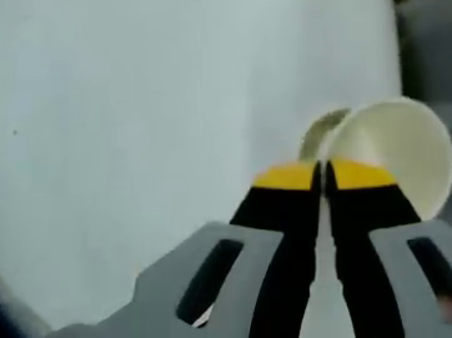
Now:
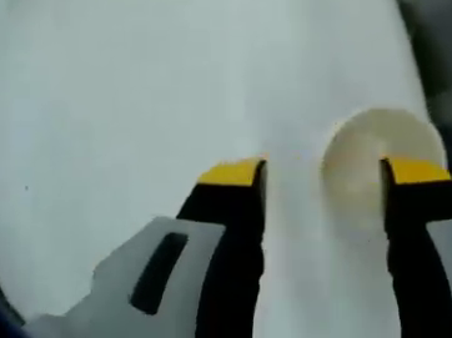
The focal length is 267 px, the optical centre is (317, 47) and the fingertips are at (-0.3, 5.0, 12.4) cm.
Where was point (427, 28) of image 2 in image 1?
[418, 43]
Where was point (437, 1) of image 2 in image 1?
[430, 23]
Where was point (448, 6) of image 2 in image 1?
[439, 30]
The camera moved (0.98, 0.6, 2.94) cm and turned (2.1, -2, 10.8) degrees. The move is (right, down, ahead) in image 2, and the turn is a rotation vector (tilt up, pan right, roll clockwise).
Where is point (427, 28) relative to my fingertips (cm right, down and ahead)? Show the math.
Same point in image 1: (418, 43)
Lens distortion: small
Without the rotation = (418, 43) rotated by (-2.1, 2, -10.8) degrees = (427, 33)
Parallax in y = 33 - 28 = 5 px, too small to triangulate
Depth by eye ~ 27.9 cm
Right of the camera ~ 12.3 cm
Down from the camera ~ -2.2 cm
From the fingertips = (right, down, depth) - fingertips = (12.3, -2.2, 27.9) - (-0.3, 5.0, 12.4) = (12.6, -7.2, 15.5) cm
Would the fingertips close on that exact spot? no
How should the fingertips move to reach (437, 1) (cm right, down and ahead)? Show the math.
Same point in image 1: (430, 23)
Lens distortion: large, but it mostly cancels out here
Without the rotation = (430, 23) rotated by (-2.1, 2, -10.8) degrees = (435, 11)
Parallax in y = 11 - 1 = 10 px
Pixels from centre = 11 - 47 = -36 px
Depth = (focal length * move down - pixels from centre * move ahead) / parallax = (267 * 0.6 - (-36) * 2.94) / 10 = (160.2 - (-105.84)) / 10 = 266.04 / 10 = 26.6 cm
Right of the camera ~ 13.1 cm
Down from the camera ~ -5.0 cm
From the fingertips = (right, down, depth) - fingertips = (13.1, -5.0, 26.6) - (-0.3, 5.0, 12.4) = (13.4, -10.0, 14.2) cm
Would the fingertips close on that exact spot? no
